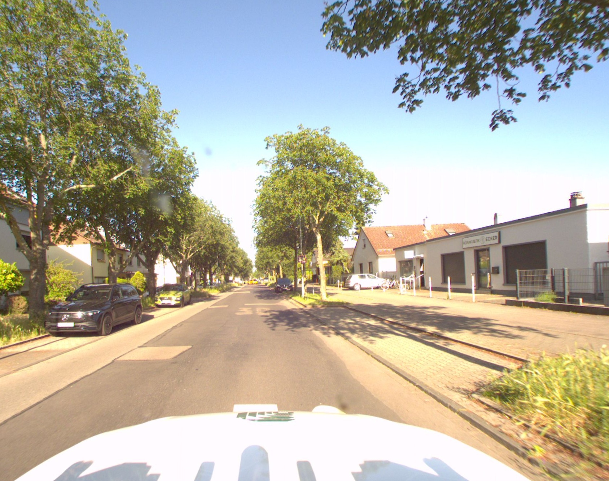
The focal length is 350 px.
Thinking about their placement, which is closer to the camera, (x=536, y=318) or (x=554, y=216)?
(x=536, y=318)

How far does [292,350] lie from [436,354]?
9.15ft

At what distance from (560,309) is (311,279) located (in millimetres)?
57710

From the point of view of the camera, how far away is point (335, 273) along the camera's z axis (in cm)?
4819

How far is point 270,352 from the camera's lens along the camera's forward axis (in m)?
6.98

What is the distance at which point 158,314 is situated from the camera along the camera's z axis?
56.0 ft

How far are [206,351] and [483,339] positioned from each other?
5868 mm

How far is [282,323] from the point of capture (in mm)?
11909

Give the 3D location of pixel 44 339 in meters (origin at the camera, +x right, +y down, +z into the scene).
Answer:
(-7.89, 2.94, 9.45)

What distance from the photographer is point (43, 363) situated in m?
6.50

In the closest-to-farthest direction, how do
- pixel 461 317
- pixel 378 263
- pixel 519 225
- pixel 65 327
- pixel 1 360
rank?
pixel 1 360
pixel 65 327
pixel 461 317
pixel 519 225
pixel 378 263

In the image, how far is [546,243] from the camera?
53.1 feet

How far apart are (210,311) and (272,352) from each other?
422 inches

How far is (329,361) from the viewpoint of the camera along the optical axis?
6433mm

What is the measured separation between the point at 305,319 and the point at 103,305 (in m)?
7.19

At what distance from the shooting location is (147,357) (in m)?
6.66

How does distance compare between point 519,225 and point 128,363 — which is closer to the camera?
point 128,363

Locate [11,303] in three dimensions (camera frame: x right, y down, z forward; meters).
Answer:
(-15.76, 3.23, 16.70)

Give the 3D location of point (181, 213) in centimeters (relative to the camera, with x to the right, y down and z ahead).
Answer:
(-645, -140, 1776)

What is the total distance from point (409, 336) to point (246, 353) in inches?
167

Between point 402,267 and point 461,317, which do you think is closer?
point 461,317

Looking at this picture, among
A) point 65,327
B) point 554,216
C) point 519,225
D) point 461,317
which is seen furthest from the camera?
point 519,225

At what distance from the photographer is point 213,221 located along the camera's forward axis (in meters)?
35.4
